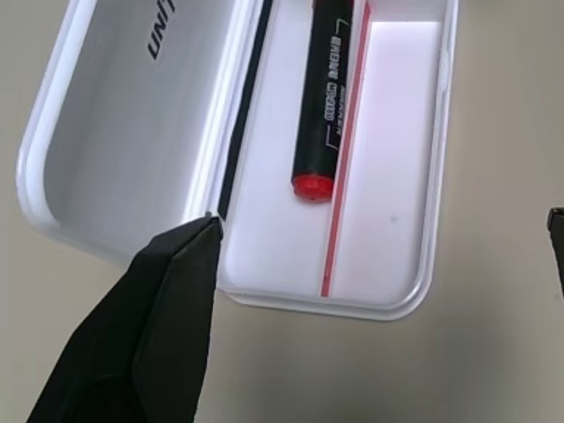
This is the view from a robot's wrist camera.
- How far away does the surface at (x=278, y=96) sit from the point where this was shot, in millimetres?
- 252 millimetres.
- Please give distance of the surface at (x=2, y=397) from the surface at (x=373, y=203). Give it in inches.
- 6.6 inches.
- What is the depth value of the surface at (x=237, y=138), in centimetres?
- 24.5 centimetres.
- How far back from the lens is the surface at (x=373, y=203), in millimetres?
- 225 millimetres.
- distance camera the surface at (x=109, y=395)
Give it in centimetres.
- 7.9 centimetres.
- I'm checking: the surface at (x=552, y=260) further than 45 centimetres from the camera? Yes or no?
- No.
